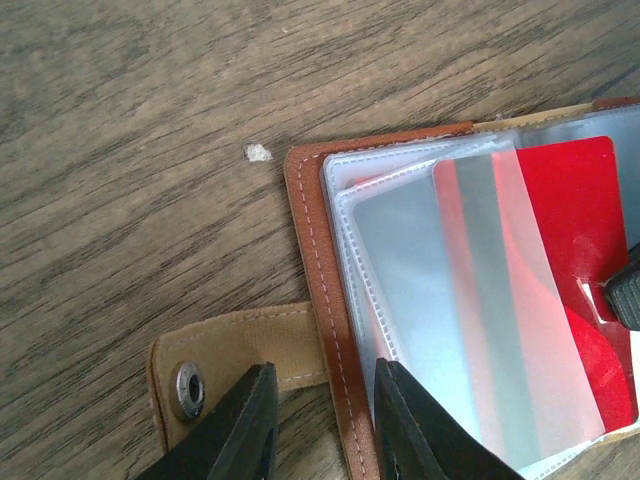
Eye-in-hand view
How far away from the viewer does the point at column 509, row 48 sit?
1. 124 millimetres 2. 250 millimetres 3. 62 millimetres 4. 31 millimetres
1. 124 millimetres
How far away from the viewer does the point at column 225, row 241 sit?
1. 440 millimetres 2. 267 millimetres 3. 162 millimetres 4. 98 millimetres
4. 98 millimetres
How far away from the viewer does the point at column 393, row 61 sit?
1. 166 millimetres 2. 114 millimetres
2. 114 millimetres
How far away from the viewer does the point at column 126, row 202 sit?
1. 182 millimetres 2. 93 millimetres
2. 93 millimetres
